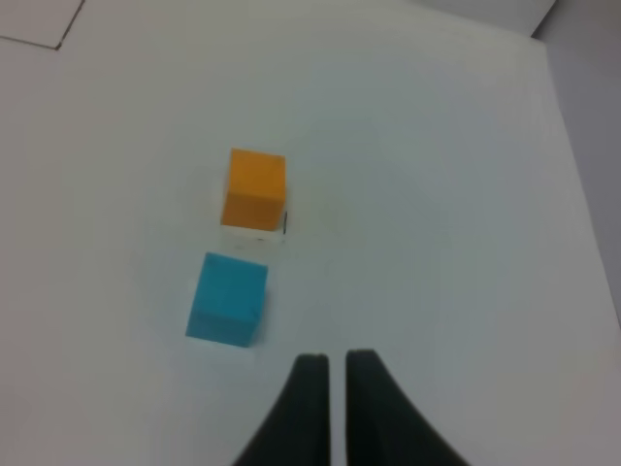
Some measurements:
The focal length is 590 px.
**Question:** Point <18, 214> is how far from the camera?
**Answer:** 39.4 cm

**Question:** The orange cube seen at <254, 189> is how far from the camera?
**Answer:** 40.6 cm

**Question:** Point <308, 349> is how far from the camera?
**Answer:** 39.6 cm

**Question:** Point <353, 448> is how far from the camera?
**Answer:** 10.4 cm

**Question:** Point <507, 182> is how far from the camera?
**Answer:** 56.0 cm

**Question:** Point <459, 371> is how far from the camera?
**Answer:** 42.0 cm

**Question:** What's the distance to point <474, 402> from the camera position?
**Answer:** 40.9 cm

